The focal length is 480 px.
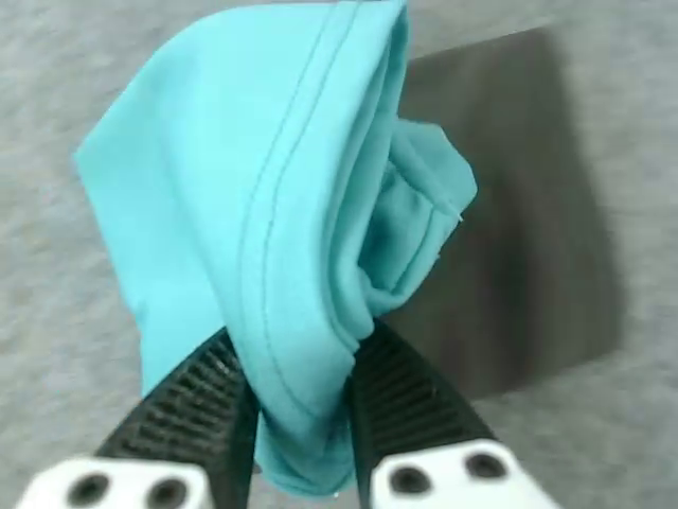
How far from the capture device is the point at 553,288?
8.94 inches

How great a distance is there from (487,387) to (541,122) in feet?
0.417

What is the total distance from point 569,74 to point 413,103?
8.4 centimetres

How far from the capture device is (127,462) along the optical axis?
0.252 feet

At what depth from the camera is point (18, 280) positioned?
21.6 centimetres

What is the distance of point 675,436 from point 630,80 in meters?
0.173

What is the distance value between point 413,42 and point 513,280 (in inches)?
4.82

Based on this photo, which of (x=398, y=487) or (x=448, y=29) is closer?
(x=398, y=487)

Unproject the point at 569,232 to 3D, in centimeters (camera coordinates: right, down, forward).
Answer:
(11.2, -0.7, 22.9)

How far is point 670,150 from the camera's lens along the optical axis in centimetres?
23.4

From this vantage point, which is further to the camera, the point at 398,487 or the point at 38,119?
the point at 38,119

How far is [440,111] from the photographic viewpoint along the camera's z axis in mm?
214

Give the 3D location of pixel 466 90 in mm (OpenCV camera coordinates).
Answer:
(60, -70, 216)

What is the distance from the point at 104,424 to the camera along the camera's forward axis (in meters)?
0.215

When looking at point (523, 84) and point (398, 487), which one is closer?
point (398, 487)

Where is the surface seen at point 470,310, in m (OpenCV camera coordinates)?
(0.063, 0.029, 0.222)

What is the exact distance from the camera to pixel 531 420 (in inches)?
8.84

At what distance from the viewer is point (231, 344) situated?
11.4 centimetres

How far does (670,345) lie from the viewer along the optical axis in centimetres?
23.0

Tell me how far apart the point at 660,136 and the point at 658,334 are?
96 millimetres

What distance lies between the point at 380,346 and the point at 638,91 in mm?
210
